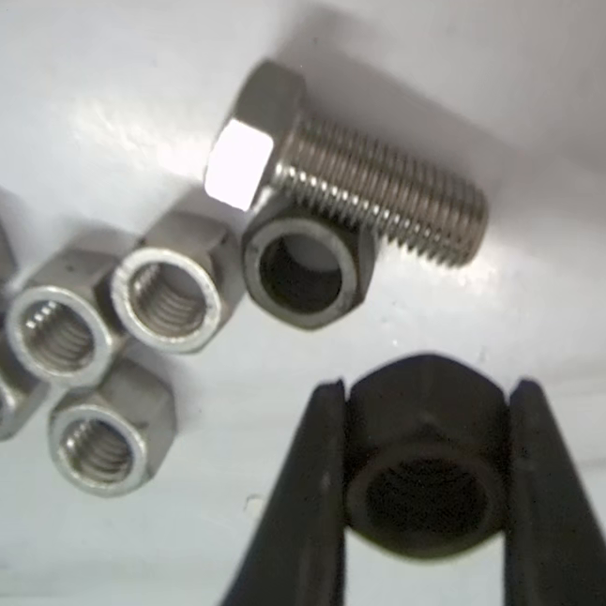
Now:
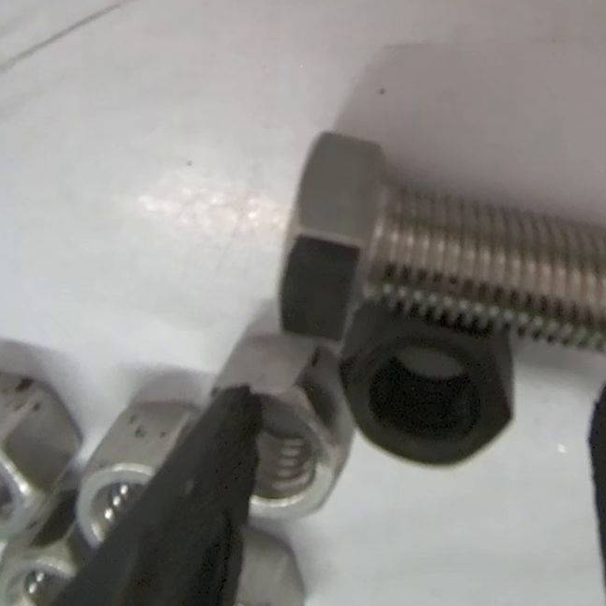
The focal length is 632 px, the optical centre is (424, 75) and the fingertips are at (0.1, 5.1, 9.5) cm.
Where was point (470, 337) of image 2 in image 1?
[342, 232]
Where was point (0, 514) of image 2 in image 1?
out of view
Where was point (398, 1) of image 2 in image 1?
out of view
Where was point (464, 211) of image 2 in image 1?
[357, 140]
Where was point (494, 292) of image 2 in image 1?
[366, 202]
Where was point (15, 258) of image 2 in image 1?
out of view
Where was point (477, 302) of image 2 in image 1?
[352, 206]
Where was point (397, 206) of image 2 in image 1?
[307, 125]
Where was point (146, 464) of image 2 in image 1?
[73, 291]
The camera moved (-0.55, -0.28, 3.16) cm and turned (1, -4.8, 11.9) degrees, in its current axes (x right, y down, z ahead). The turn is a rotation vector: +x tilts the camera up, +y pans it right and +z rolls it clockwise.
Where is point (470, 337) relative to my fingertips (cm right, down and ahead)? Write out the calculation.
In image 1: (342, 232)
Lens distortion: small
With the camera's turn undone = (342, 232) rotated by (-1, 4.8, -11.9) degrees = (430, 251)
Disparity in y = 251 − 337 = -86 px
Pixels from centre = 251 − 75 = 176 px
Depth = (focal length × move down − pixels from centre × move ahead) ÷ disparity = (632 × (-0.28) − 176 × 3.16) ÷ (-86) = (-176.96 − 556.16) ÷ (-86) = -733.12 ÷ (-86) = 8.5 cm
Right of the camera ≈ 0.6 cm
Down from the camera ≈ 3.3 cm
Offset = (right, down, depth) − fingertips = (0.6, 3.3, 8.5) − (0.1, 5.1, 9.5) = (0.5, -1.8, -1.0) cm
Is that point where the fingertips would close? no
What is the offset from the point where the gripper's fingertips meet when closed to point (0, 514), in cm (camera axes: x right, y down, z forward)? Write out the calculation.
In image 1: out of view, so can't triangulate
Estimated depth ≈ 11.4 cm
Right of the camera ≈ -7.7 cm
Down from the camera ≈ 7.4 cm
Offset = (right, down, depth) − fingertips = (-7.7, 7.4, 11.4) − (0.1, 5.1, 9.5) = (-7.8, 2.3, 1.9) cm
Is that point where the fingertips would close? no
